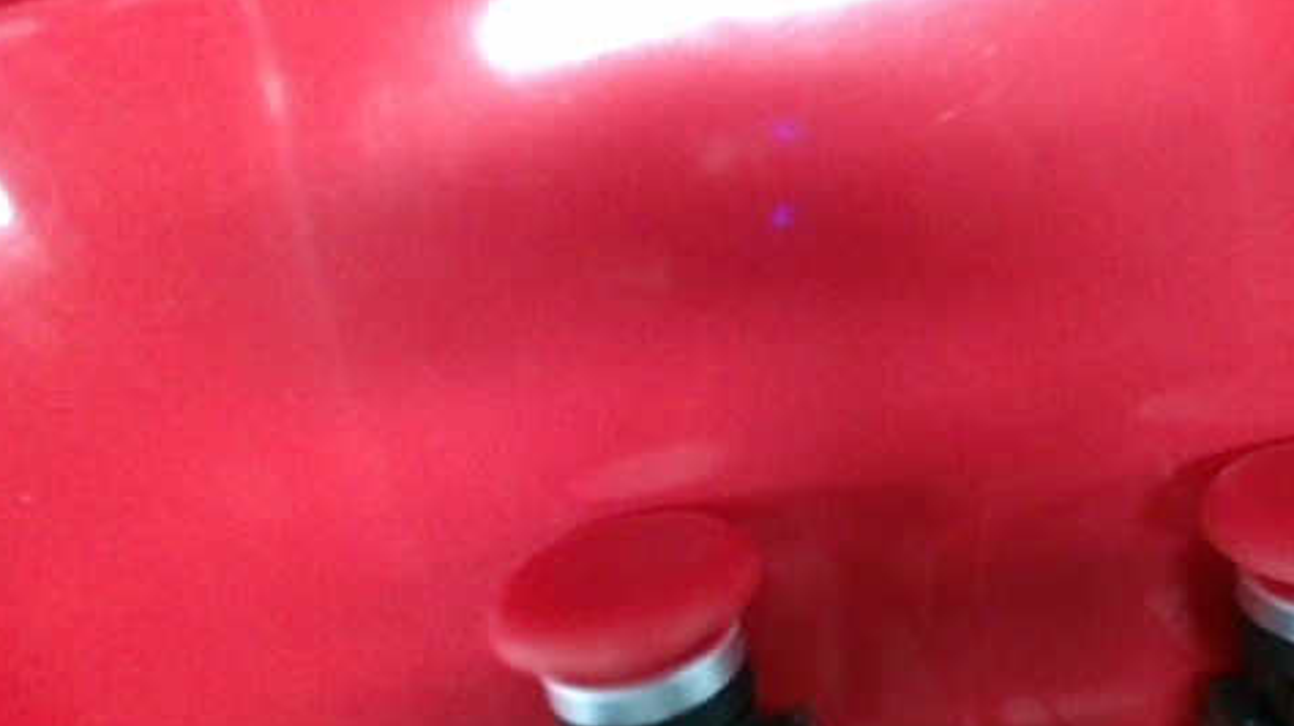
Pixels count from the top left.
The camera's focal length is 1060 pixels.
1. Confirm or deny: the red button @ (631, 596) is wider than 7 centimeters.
No.
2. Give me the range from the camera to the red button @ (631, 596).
14 centimeters.
